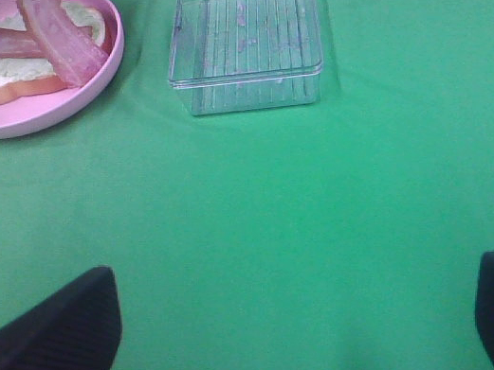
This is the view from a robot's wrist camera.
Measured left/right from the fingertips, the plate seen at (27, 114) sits 24 centimeters to the left.
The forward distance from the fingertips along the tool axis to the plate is 34 centimeters.
